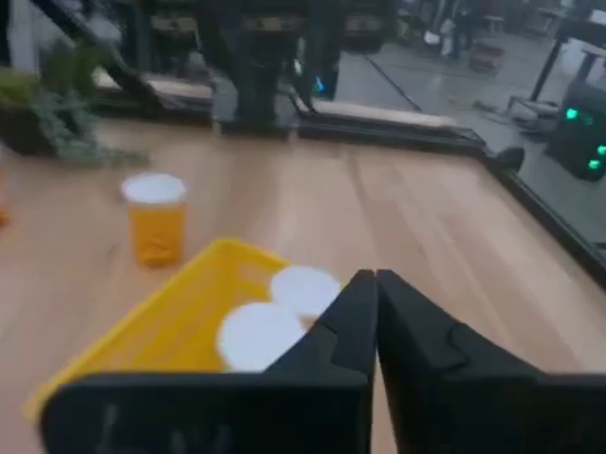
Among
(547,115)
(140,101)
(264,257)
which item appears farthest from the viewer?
(547,115)

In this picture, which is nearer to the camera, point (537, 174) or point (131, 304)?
point (131, 304)

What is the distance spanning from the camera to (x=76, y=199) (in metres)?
0.409

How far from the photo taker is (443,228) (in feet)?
1.532

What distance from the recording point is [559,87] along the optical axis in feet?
11.760

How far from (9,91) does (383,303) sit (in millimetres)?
478

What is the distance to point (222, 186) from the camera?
1.548 ft

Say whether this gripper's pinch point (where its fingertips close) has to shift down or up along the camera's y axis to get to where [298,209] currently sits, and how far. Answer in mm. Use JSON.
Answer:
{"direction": "up", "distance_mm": 38}

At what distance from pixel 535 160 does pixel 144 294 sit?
369.7 cm

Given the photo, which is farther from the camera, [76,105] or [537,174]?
[537,174]

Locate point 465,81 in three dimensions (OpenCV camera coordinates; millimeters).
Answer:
(1763, -1585, 4303)

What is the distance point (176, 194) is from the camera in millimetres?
324

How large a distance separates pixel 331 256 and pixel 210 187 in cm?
16.5

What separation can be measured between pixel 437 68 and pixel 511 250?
181.56 inches

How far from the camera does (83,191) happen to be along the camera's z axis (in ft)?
1.393

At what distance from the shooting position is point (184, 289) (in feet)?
0.888

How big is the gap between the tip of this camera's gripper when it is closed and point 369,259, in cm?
29.6

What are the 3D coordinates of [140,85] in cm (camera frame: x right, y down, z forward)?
(-21.2, -18.7, 55.9)

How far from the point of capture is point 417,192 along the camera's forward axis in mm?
532

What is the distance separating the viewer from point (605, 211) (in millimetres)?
2695

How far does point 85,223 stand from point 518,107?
430.9 centimetres

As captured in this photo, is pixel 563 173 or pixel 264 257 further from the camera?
pixel 563 173

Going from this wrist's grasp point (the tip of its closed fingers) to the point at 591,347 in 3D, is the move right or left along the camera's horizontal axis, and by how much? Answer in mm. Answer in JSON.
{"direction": "right", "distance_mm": 237}

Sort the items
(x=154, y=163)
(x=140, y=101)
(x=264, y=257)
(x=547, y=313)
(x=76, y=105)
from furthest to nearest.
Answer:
(x=140, y=101)
(x=154, y=163)
(x=76, y=105)
(x=547, y=313)
(x=264, y=257)

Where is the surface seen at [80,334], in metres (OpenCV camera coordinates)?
(-0.147, 0.072, 0.286)

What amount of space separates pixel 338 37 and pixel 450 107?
3893mm

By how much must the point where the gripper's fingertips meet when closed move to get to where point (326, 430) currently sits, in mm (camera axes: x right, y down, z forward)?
(-19, -2, -73)
